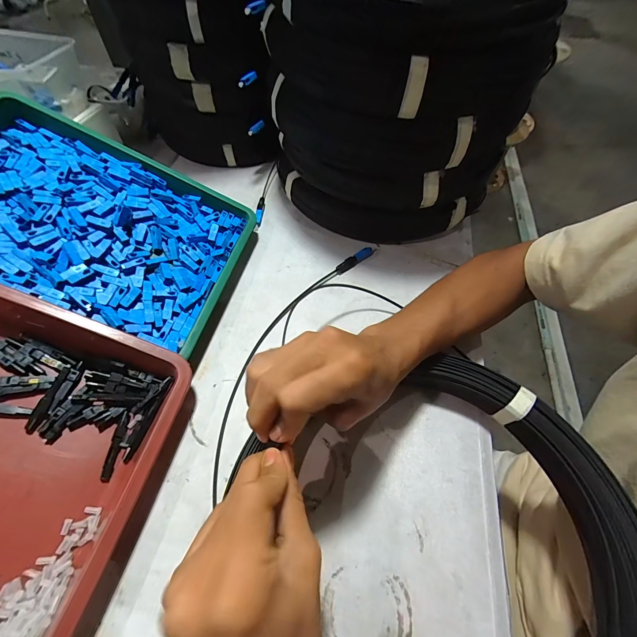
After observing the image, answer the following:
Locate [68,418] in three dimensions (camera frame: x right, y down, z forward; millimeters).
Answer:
(-222, 89, 282)

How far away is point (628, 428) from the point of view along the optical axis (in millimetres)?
246

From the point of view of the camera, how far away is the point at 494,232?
1472mm

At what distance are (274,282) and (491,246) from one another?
54.75 inches

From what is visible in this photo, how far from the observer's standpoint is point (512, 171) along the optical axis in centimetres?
168.7

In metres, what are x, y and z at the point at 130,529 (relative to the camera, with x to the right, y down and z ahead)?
(-0.153, 0.172, 0.260)

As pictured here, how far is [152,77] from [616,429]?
0.673 m

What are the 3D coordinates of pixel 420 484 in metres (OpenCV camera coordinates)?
(0.089, 0.146, 0.280)

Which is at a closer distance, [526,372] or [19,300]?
[19,300]

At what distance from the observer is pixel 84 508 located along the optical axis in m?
0.264

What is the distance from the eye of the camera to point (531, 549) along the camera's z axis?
0.322m

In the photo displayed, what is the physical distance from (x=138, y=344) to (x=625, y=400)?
408 mm

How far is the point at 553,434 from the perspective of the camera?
0.860 ft

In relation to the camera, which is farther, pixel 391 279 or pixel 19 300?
pixel 391 279

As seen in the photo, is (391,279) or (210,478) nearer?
(210,478)

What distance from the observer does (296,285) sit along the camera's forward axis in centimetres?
40.5

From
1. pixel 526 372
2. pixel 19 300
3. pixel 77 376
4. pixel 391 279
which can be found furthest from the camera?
pixel 526 372

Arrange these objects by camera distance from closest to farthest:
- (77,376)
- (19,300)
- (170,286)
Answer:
(19,300)
(77,376)
(170,286)

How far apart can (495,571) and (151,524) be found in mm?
275

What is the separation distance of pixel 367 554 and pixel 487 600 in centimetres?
9.0

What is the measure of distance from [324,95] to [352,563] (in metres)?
0.417

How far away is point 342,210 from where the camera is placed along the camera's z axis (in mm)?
414

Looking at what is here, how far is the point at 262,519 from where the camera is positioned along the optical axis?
157 mm
